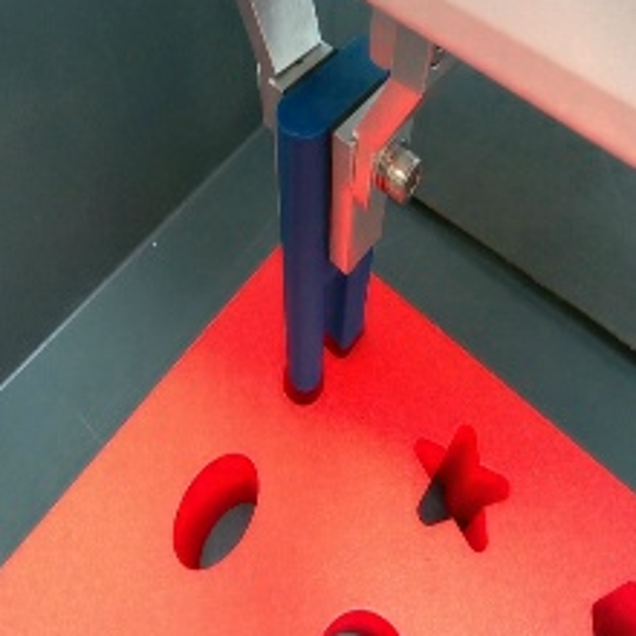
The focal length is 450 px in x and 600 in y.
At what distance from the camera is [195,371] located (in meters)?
0.196

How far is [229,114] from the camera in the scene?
1.031ft

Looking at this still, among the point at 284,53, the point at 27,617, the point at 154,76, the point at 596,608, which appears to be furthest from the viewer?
the point at 154,76

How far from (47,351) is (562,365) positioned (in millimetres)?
295

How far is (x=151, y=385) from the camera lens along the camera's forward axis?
0.806 ft

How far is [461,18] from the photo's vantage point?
2.76 inches

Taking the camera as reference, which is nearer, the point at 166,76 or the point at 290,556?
the point at 290,556

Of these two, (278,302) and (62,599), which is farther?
(278,302)

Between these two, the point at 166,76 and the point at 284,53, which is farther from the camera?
the point at 166,76

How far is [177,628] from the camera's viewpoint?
0.153 m

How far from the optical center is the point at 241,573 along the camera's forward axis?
0.161 meters

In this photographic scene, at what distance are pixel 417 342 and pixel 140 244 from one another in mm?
185

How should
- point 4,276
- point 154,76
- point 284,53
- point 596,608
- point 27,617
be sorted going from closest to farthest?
point 284,53 → point 27,617 → point 596,608 → point 4,276 → point 154,76

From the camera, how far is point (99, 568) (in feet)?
0.527

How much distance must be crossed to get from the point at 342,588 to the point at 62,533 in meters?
0.105

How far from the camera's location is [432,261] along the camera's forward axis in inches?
11.40

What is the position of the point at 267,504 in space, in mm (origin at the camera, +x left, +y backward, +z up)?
(19, -172, -54)

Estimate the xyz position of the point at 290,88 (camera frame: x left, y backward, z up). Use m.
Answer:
(0.007, -0.122, 0.047)

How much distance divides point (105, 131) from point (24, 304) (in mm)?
85

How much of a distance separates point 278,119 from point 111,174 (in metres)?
0.185

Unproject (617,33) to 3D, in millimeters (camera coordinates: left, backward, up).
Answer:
(-40, -60, 28)

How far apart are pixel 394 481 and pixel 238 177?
20.4cm

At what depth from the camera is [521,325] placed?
271 mm
